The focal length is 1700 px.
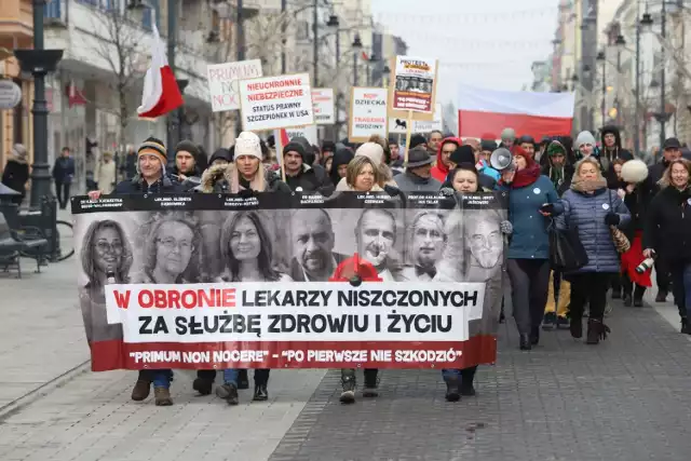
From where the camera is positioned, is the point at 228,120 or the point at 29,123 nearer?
the point at 29,123

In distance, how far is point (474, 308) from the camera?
11031 mm

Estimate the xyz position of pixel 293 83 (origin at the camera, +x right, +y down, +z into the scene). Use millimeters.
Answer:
(-482, -1352, 15656)

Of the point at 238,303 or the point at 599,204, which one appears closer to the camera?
the point at 238,303

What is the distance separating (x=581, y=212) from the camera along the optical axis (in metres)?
14.5

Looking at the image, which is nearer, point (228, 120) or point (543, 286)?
point (543, 286)

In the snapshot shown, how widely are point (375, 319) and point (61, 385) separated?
245cm

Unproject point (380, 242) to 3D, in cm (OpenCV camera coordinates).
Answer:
(23, 8, 1102)

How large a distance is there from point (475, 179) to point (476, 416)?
2062 mm

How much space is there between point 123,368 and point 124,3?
1672 inches

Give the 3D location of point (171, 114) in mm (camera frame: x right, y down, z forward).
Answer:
(-3577, -2370, 34875)

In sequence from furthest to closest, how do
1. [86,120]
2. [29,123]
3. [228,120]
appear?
[228,120], [86,120], [29,123]

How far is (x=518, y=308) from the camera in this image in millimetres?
14219

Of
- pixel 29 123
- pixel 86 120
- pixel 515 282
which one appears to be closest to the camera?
pixel 515 282

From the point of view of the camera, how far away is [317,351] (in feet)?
35.9

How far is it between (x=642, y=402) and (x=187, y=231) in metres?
3.12

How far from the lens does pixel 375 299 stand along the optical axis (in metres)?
11.0

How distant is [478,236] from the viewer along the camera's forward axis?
1109cm

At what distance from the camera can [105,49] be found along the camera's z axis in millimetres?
47062

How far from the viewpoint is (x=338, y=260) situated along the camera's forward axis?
36.1 ft

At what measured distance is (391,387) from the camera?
38.5ft

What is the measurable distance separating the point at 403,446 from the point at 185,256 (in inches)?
99.2

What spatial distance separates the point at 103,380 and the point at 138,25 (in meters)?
40.1
